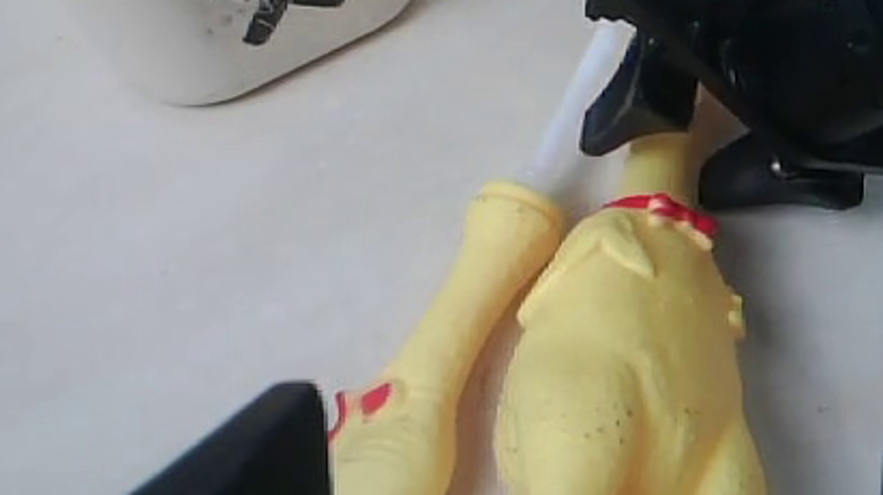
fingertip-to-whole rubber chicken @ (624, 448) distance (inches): 8.0
